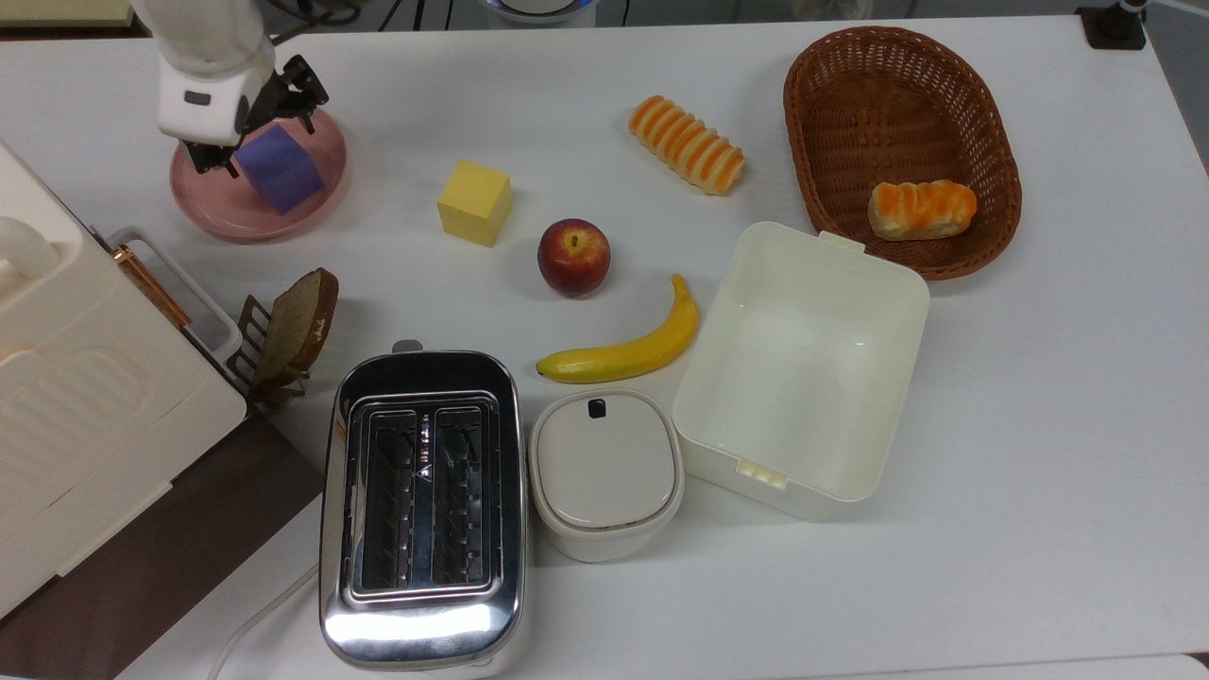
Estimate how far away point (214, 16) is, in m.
0.636
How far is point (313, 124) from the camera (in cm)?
91.5
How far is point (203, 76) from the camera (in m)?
0.698
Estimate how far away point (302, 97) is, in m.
0.878
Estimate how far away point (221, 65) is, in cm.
69.0
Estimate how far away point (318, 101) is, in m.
0.877
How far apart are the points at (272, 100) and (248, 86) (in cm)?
7.1
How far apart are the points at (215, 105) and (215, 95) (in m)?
0.008
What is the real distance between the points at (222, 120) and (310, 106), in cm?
18.3
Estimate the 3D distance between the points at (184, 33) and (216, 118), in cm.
8.1
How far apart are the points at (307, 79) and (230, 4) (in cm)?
19.2
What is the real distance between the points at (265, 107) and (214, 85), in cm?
8.2
